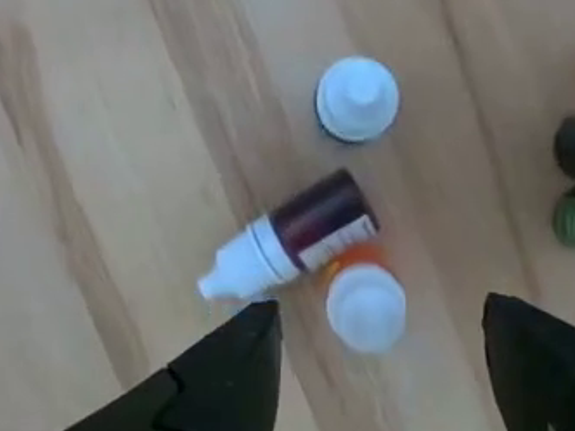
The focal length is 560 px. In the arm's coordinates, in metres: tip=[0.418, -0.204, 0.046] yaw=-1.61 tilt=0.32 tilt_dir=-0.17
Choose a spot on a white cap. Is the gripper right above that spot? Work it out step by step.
White cap: at (359, 89)
Going straight down, the gripper lands at: (376, 308)
Error right in the image ≈ -0.004 m
Error up in the image ≈ 0.044 m
Image right, in the arm's axes = (cos(yaw), sin(yaw)) = (cos(-1.61), sin(-1.61)) = (-0.039, -0.999)
Image up, in the arm's axes = (-sin(yaw), cos(yaw)) = (0.999, -0.039)
Move = error right * image right + error up * image up = -0.004 * (-0.039, -0.999) + 0.044 * (0.999, -0.039) = (0.044, 0.002) m
New position = tip + move = (0.418, -0.204) + (0.044, 0.002) = (0.462, -0.202) m
Distance to move = sqrt(0.044^2 + 0.002^2) = 0.044 m
Lined up (within 0.02 m)? 0.044 >= 0.02, so no
